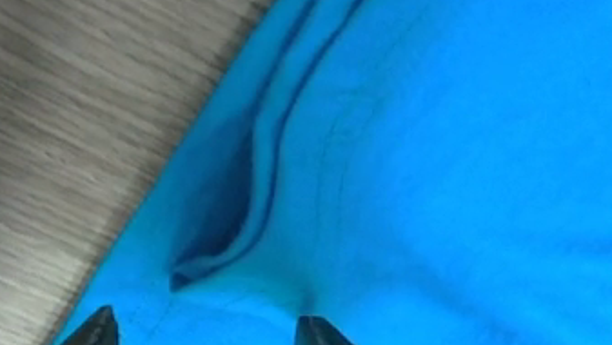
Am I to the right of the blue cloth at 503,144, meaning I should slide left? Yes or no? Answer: no
